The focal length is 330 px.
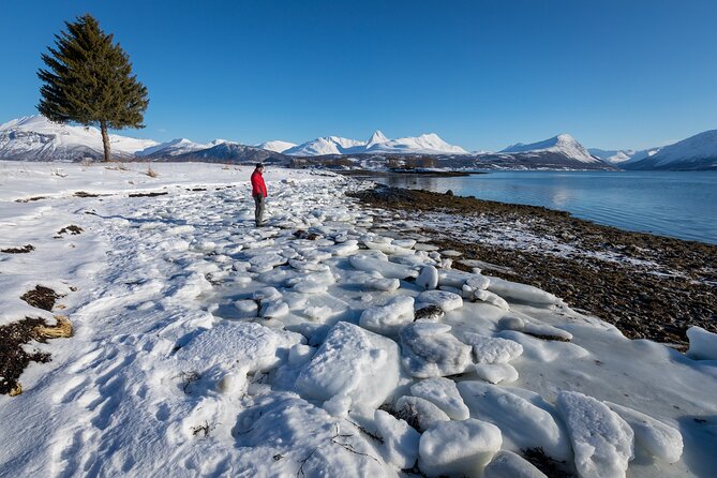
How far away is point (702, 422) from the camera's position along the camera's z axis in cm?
267

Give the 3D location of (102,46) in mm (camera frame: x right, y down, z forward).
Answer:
(-19696, -14792, 25297)

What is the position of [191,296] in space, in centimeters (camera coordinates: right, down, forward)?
(-228, 78, 450)

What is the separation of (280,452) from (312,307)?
225cm

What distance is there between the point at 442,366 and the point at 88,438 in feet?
8.83

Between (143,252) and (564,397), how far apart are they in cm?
692

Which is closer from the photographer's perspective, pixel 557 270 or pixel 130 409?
pixel 130 409

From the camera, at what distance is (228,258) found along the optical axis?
6285 millimetres

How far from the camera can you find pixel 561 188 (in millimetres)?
40062

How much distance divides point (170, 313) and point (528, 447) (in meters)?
3.79

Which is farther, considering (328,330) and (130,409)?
(328,330)

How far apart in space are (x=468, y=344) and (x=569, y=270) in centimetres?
505

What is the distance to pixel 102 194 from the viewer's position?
1382 centimetres

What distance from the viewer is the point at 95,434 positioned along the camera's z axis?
2.15m

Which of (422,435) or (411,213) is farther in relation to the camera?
(411,213)

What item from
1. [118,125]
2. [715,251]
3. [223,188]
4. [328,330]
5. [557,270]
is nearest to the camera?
[328,330]

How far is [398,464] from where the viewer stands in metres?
2.10

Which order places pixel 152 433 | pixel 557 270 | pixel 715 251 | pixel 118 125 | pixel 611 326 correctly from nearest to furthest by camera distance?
pixel 152 433, pixel 611 326, pixel 557 270, pixel 715 251, pixel 118 125

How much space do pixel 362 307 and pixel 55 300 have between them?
3750 millimetres

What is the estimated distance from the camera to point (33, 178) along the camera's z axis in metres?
14.2

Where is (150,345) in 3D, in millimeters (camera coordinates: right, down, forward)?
(-1997, 1024, 3160)

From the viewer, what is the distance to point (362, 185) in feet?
92.8

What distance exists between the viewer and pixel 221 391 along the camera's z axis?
2.63 m
